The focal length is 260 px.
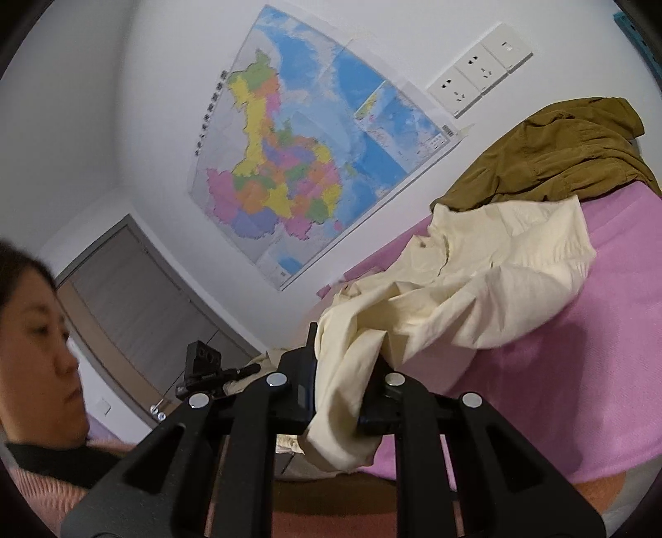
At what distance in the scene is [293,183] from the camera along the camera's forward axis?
74.2 cm

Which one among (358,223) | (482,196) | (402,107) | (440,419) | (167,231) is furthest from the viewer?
(167,231)

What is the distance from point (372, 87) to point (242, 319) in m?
1.463

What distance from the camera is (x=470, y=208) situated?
1.325ft

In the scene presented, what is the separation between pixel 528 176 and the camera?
28.3 cm

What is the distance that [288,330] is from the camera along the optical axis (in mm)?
1347

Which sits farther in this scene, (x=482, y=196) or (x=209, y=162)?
(x=209, y=162)

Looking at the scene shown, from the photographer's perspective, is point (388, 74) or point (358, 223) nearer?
point (388, 74)

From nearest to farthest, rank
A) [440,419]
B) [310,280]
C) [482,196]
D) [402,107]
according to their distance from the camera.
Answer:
1. [440,419]
2. [482,196]
3. [402,107]
4. [310,280]

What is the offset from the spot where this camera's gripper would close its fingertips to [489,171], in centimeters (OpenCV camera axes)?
(28.1, -21.3, 24.3)

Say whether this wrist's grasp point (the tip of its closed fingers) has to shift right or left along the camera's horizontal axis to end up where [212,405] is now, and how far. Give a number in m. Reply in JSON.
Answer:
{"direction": "left", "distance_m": 0.038}

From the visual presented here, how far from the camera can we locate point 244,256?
1096mm

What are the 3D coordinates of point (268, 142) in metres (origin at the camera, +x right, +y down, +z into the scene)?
(-0.192, -0.385, 0.686)

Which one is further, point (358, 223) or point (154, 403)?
point (154, 403)

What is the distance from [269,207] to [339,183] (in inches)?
11.54

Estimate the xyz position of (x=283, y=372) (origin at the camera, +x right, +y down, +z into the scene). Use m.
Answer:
(-0.018, 0.037, 0.086)

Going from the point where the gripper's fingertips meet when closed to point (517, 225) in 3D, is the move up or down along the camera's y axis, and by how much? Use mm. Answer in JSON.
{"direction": "up", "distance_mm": 94}

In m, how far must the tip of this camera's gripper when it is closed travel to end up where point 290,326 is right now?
1.230

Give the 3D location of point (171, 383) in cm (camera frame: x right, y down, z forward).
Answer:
(-99.6, 70.6, 125.0)

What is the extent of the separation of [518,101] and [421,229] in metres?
0.412

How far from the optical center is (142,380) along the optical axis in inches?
45.05

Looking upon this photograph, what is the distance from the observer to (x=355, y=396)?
0.073 metres

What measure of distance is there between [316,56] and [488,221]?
54.8 centimetres

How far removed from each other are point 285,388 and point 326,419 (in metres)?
0.018

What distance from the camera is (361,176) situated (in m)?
0.628

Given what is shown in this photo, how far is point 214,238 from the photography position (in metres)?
1.130

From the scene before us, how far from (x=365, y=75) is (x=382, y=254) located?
1.558 ft
